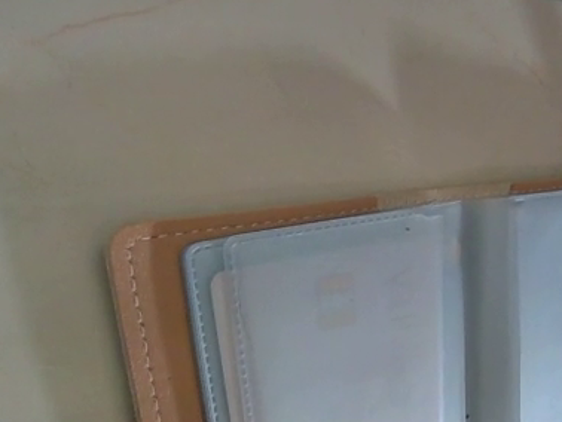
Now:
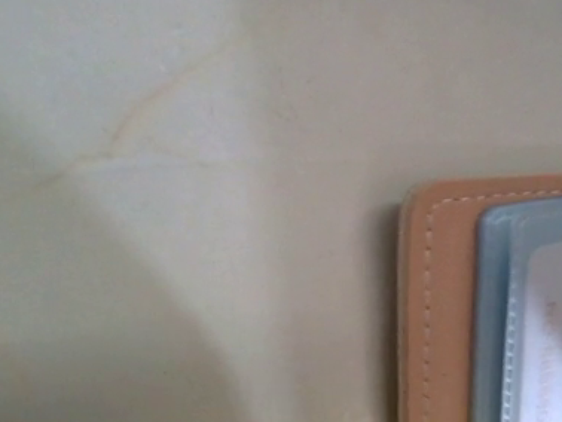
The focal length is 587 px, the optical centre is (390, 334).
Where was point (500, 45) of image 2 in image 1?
[212, 108]
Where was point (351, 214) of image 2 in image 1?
[83, 249]
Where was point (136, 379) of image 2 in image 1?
out of view
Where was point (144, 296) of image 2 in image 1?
out of view
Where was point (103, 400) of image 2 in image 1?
out of view
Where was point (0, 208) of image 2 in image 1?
out of view
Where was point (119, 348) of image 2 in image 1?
out of view
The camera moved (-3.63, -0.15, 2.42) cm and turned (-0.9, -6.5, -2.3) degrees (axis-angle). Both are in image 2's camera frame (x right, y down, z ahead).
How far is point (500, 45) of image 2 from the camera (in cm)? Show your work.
Same point in image 1: (212, 108)
Lens distortion: small
Corrected for the turn = (212, 108) rotated by (0.9, 6.5, 2.3) degrees = (291, 98)
Parallax in x = 291 - 500 = -209 px
Pixels from centre = 291 - 390 = -99 px
Depth = (focal length · move right - pixels from centre · move ahead) / parallax = (587 · (-3.63) - (-99) · 2.42) / (-209) = (-2130.81 - (-239.58)) / (-209) = -1891.23 / (-209) = 9.0 cm
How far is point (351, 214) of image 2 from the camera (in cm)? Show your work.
Same point in image 1: (83, 249)
Lens distortion: small
Corrected for the turn = (83, 249) rotated by (0.9, 6.5, 2.3) degrees = (166, 234)
Parallax in x = 166 - 351 = -185 px
Pixels from centre = 166 - 390 = -224 px
Depth = (focal length · move right - pixels from centre · move ahead) / parallax = (587 · (-3.63) - (-224) · 2.42) / (-185) = (-2130.81 - (-542.08)) / (-185) = -1588.73 / (-185) = 8.6 cm
